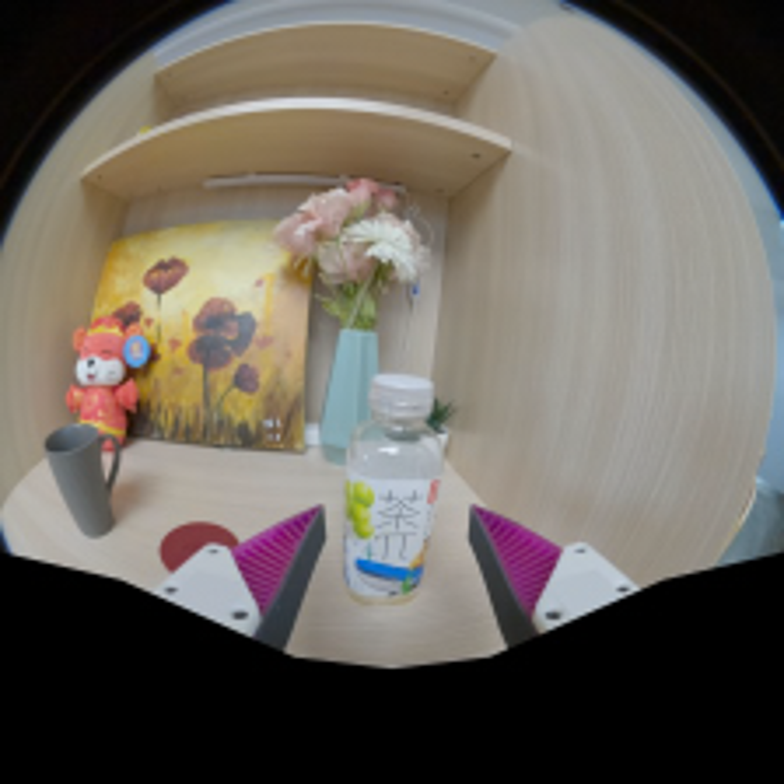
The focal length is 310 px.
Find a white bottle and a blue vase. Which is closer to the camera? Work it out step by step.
White bottle: at (393, 460), depth ≈ 17.6 cm
Blue vase: at (355, 362), depth ≈ 41.7 cm
Comparison: 17.6 < 41.7
Answer: white bottle
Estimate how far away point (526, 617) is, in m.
0.063
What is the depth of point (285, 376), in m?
0.462
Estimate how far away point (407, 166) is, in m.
0.412
